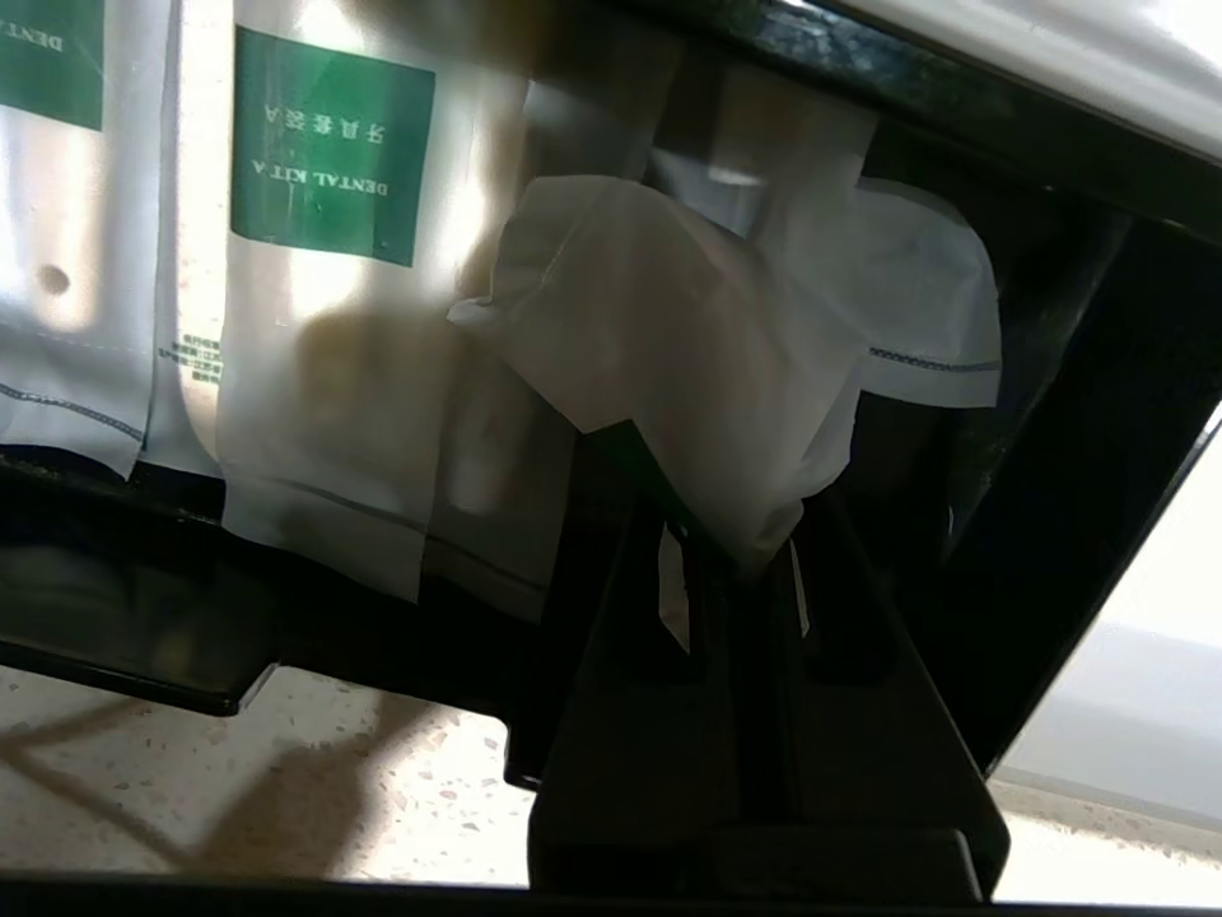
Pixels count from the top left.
what depth is the green label at (332,110) at
Use cm.
11
